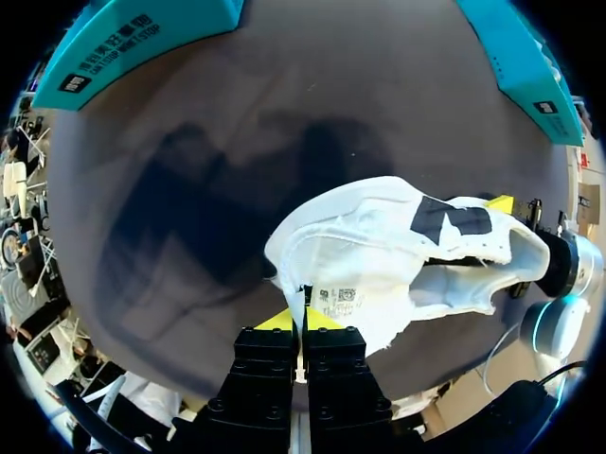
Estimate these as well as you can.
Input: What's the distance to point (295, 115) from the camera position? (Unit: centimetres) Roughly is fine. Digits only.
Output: 17
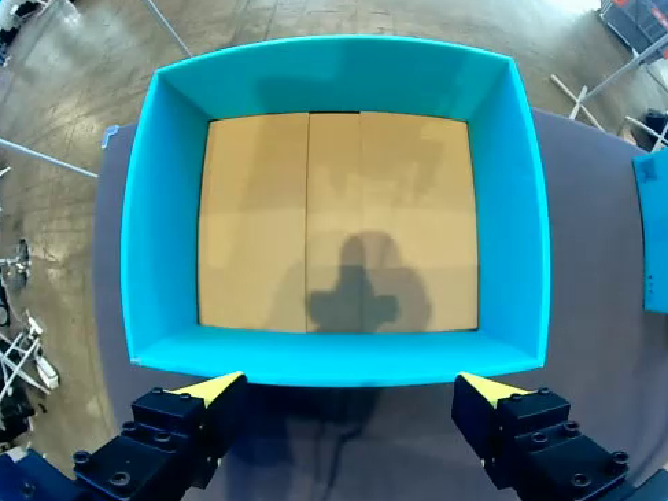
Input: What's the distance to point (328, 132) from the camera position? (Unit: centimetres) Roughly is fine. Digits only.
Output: 35
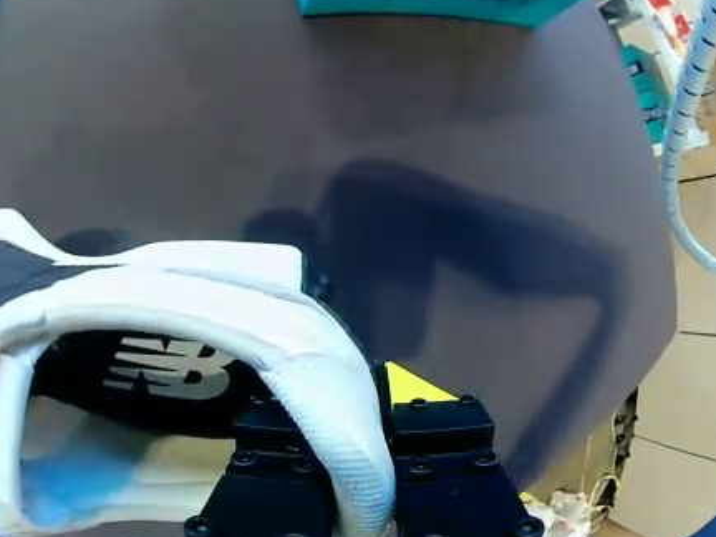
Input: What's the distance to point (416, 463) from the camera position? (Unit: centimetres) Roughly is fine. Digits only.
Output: 7
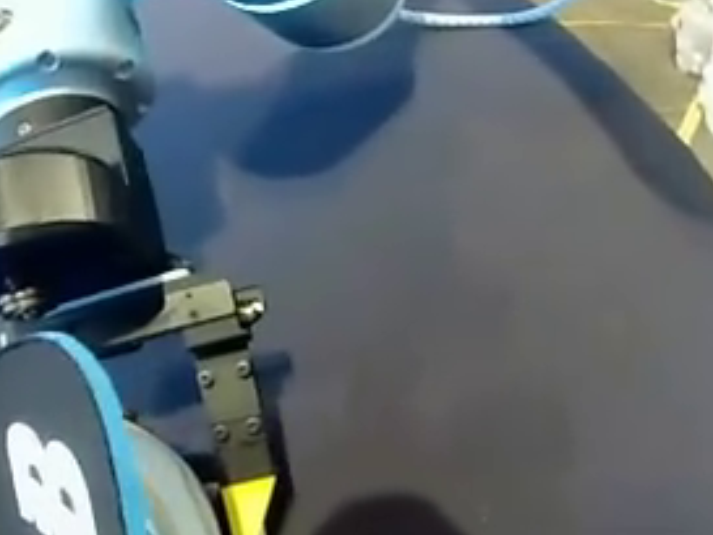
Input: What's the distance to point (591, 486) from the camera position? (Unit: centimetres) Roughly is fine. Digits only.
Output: 22
